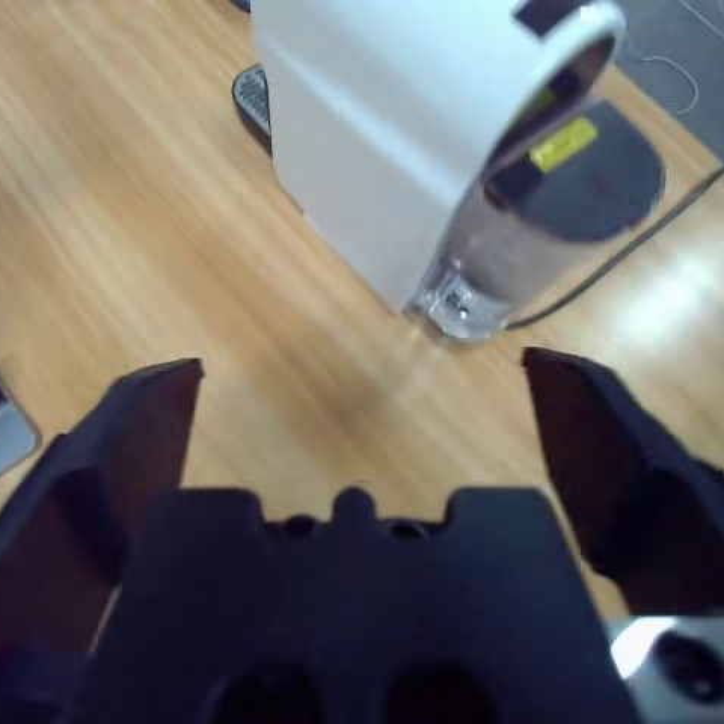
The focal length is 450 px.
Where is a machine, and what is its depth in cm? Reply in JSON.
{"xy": [406, 136], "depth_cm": 24.3}
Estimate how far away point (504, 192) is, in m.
0.221
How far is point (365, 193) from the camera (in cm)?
30.1
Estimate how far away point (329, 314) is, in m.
0.374
